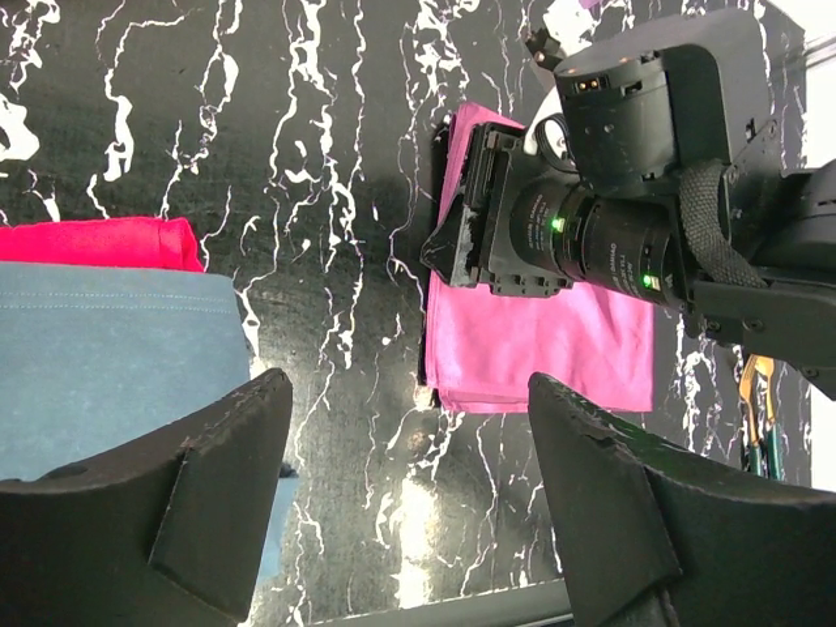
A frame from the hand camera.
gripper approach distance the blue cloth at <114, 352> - 6.5cm
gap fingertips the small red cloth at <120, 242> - 20.5cm
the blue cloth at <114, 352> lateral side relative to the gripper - left
